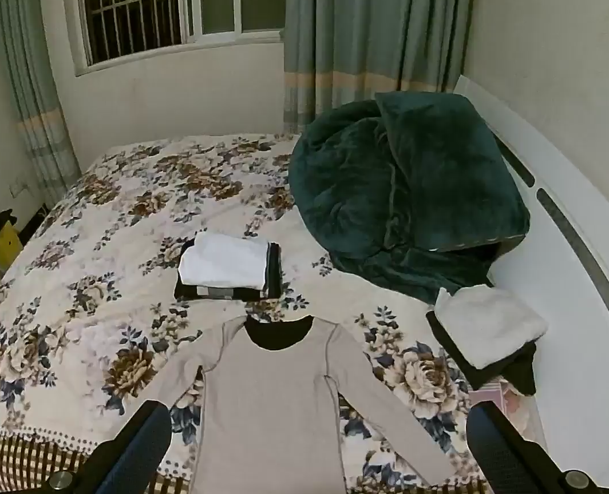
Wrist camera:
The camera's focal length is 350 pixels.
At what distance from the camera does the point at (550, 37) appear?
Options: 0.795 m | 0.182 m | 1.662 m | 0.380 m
0.795 m

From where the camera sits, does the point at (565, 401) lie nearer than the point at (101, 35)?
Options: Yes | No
Yes

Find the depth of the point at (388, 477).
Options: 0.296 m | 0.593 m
0.593 m

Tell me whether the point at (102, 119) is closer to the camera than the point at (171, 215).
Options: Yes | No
No

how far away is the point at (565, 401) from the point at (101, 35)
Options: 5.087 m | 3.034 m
3.034 m

